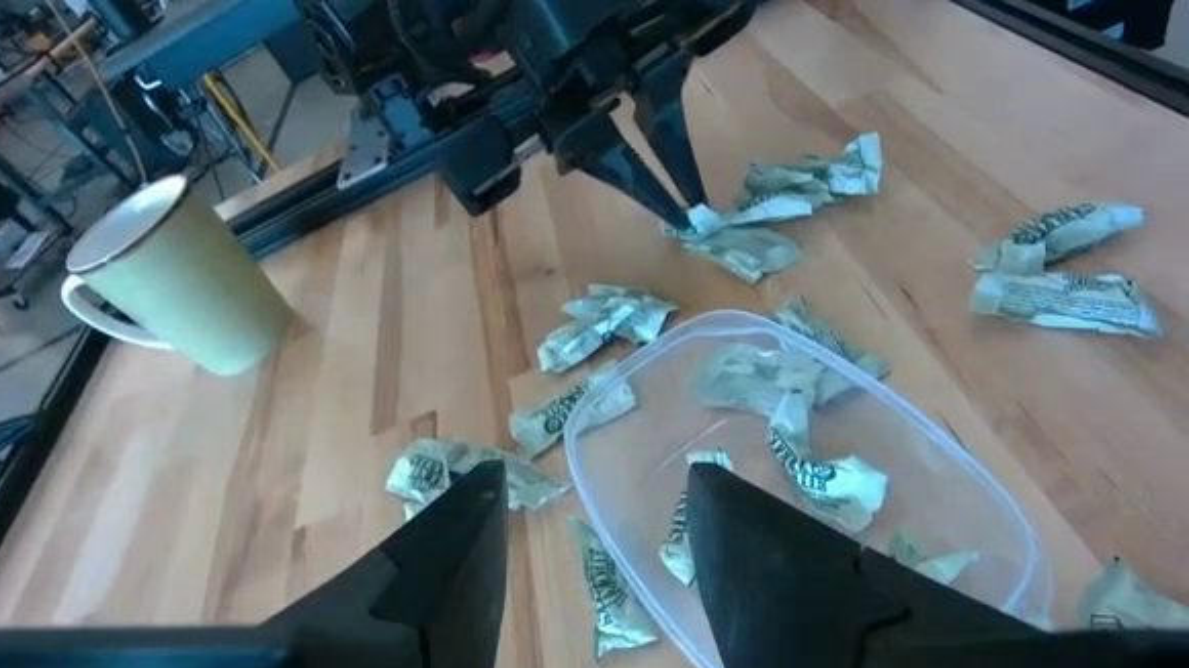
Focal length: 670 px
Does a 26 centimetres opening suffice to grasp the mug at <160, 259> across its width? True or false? True.
